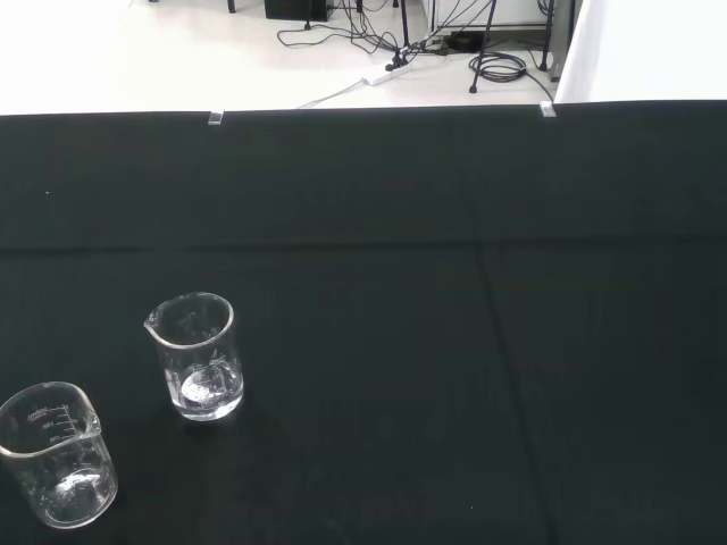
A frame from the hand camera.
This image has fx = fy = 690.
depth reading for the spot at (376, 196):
2.9 feet
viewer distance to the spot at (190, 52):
9.9 feet
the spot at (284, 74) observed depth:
9.4 feet
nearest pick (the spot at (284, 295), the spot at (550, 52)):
the spot at (284, 295)
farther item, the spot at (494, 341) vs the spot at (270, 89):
the spot at (270, 89)
